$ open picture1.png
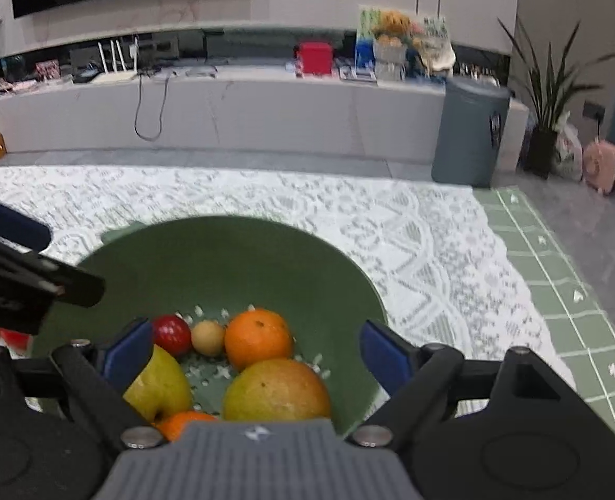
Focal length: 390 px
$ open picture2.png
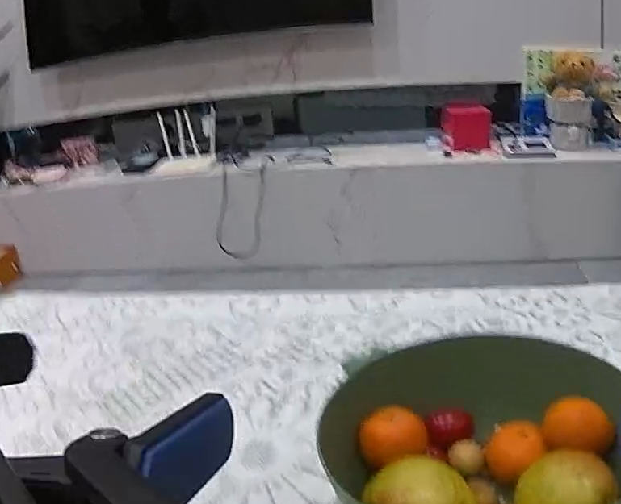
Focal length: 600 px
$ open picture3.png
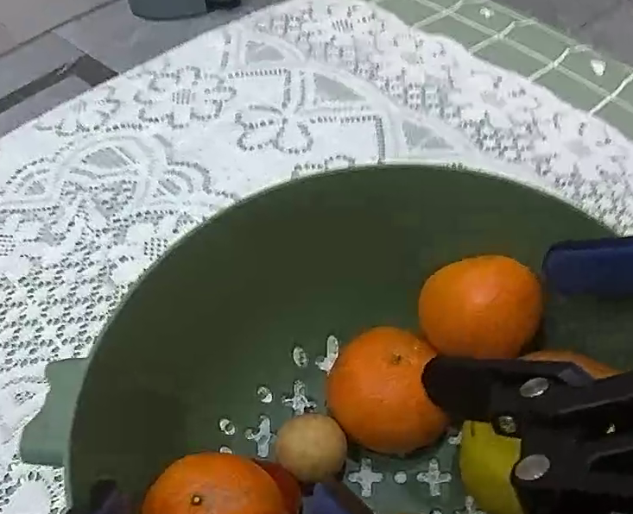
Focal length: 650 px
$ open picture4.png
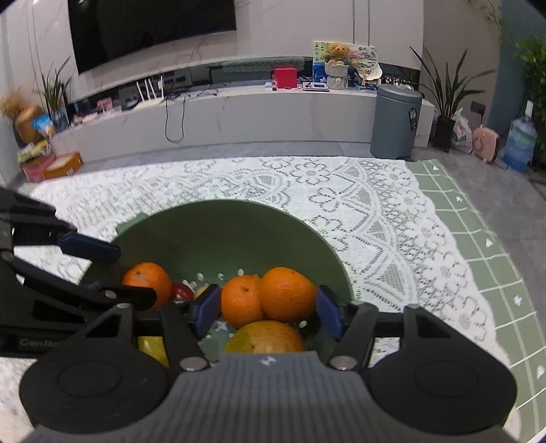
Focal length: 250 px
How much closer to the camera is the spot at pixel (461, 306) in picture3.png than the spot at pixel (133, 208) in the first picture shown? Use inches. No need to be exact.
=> 9 in.
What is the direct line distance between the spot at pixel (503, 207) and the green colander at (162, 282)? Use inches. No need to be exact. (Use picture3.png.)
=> 5 in.
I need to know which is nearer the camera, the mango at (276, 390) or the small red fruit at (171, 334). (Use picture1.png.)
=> The mango.
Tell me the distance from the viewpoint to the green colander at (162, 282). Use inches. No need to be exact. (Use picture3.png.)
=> 8 in.
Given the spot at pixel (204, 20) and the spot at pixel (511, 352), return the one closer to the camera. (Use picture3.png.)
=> The spot at pixel (511, 352).
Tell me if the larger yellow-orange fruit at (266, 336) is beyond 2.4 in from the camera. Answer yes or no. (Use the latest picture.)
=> Yes.
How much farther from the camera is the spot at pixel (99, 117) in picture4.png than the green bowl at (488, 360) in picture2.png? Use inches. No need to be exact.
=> 40 in.
